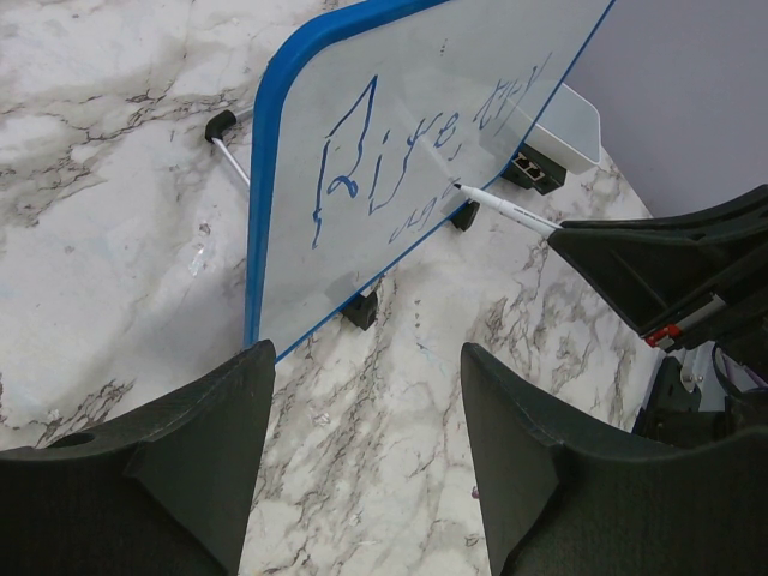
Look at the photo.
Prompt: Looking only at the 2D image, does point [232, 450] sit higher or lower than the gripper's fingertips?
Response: Point [232, 450] is lower in the 2D image.

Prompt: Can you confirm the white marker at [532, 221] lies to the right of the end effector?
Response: Yes.

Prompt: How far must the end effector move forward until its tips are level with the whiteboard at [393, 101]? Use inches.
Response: The forward offset of the whiteboard at [393, 101] from the gripper's fingertips along the tool axis is 2.9 inches.

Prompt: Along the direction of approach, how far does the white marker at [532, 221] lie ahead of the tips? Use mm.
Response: Along the tool axis, the white marker at [532, 221] sits beyond the tool tip by 153 millimeters.

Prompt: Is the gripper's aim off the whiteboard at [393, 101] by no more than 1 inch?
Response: No.

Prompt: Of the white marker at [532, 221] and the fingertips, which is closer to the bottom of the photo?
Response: The fingertips are nearer the bottom of the photo than the white marker at [532, 221].

